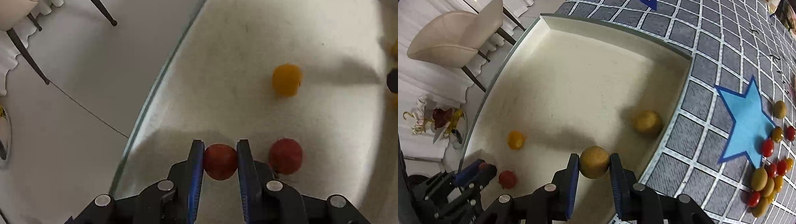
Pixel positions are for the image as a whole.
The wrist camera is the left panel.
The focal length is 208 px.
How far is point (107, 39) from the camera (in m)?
0.805
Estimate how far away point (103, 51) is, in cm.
78.9
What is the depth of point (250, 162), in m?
0.092
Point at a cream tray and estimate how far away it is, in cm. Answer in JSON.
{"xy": [285, 5], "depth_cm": 17.1}
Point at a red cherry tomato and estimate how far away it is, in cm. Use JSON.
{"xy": [220, 162], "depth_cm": 10.8}
